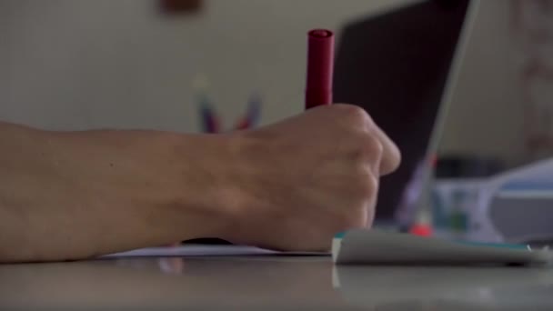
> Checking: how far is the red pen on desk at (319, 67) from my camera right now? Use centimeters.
Its depth is about 75.7 centimeters.
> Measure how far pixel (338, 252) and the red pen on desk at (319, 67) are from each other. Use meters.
About 0.188 meters, straight-line.
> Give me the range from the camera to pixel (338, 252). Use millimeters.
Pixel (338, 252) sits about 601 millimeters away.
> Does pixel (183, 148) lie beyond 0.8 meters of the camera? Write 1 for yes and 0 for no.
0
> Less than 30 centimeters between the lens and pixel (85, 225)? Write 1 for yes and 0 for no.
0
